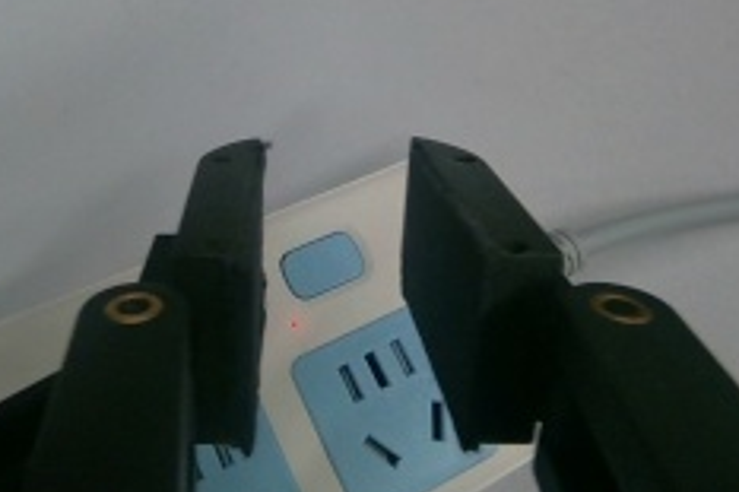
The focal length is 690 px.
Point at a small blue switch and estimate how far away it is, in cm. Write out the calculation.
Position in the image: (318, 261)
Endpoints: (287, 279), (360, 248)
Apparent span = √((360 - 287)² + (279 - 248)²) = 79 px
True span ≈ 1.9 cm
Distance = focal length × true span / apparent span = 690 × 1.9 / 79 = 16.6 cm
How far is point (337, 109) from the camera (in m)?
0.207
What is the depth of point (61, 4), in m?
0.209
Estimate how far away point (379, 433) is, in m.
0.143
